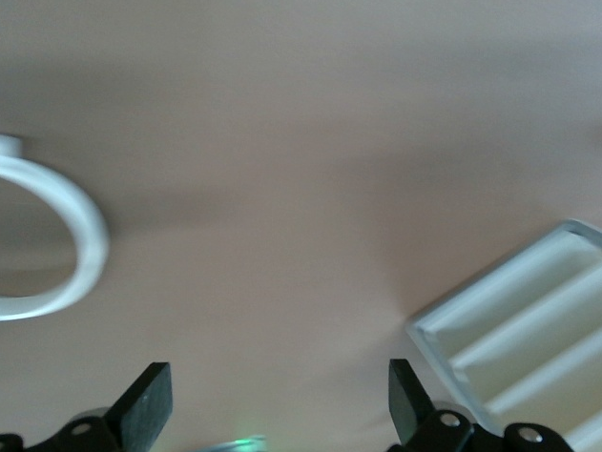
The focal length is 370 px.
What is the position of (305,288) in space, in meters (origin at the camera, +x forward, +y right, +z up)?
(0.465, 0.006, -0.079)

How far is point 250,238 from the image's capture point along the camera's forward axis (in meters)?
0.411

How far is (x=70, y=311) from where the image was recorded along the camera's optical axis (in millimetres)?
399

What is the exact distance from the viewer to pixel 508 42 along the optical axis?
374 mm

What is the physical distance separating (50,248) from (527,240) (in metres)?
0.591

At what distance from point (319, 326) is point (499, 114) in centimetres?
34.2

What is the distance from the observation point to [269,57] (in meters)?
0.328

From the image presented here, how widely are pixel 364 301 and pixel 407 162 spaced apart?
0.649 ft

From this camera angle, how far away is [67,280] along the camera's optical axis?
38.2 cm

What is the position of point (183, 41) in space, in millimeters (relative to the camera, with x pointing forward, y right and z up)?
(307, -97, 153)

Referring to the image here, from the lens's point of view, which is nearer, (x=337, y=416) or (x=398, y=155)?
(x=398, y=155)

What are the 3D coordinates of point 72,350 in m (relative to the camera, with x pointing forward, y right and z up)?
(0.425, -0.263, -0.144)

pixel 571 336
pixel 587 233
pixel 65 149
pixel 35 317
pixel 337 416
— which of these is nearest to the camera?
pixel 65 149

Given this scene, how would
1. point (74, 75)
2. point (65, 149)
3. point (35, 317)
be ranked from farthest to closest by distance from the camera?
point (35, 317) > point (65, 149) > point (74, 75)

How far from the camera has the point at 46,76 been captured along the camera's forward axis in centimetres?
29.6

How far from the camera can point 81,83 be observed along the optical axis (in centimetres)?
30.3

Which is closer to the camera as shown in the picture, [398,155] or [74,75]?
[74,75]

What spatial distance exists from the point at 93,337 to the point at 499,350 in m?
0.493

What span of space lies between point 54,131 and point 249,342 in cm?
32.3

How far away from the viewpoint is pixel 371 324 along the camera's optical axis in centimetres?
52.7

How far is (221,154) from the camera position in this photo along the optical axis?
35.9 cm

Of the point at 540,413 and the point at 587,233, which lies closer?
the point at 540,413

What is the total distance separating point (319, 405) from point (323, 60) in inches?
20.00
